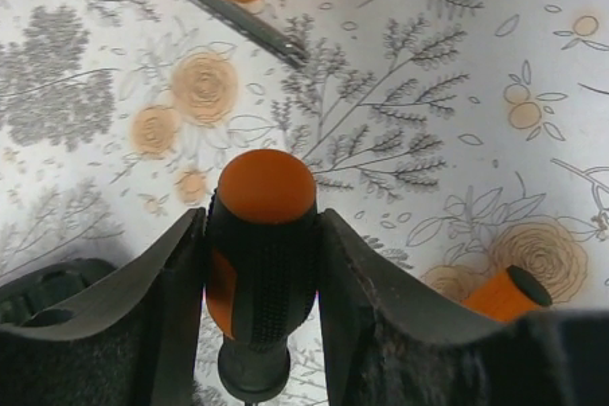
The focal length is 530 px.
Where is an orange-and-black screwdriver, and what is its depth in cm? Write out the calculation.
Pixel: (266, 190)
Endpoints: (208, 308), (309, 310)
Span in pixels = sqrt((309 - 208)^2 + (310 - 308)^2) = 101 px
Real span: about 2.7 cm
Depth = focal length * real span / span in pixels = 530 * 2.7 / 101 = 14.2 cm
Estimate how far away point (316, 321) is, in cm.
27.4
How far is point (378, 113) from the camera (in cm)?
24.9
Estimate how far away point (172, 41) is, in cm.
28.8
